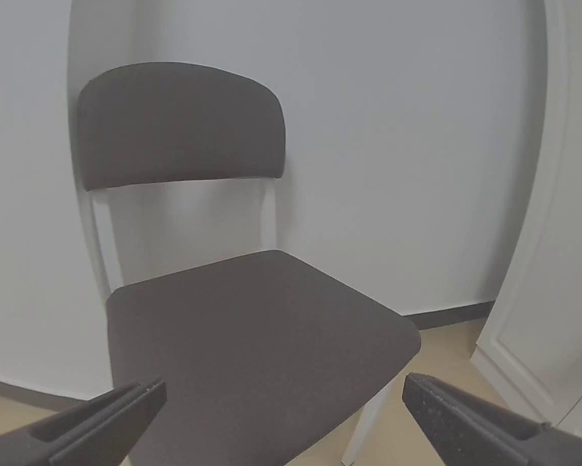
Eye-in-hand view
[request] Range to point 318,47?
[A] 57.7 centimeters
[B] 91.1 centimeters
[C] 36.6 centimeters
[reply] A
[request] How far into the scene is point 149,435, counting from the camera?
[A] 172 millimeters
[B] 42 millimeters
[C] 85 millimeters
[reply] A
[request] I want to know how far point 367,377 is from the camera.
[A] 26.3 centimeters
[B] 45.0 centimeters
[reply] A
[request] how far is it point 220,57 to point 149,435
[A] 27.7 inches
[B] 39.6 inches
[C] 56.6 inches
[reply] A
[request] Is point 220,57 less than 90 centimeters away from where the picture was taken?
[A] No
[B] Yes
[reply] B
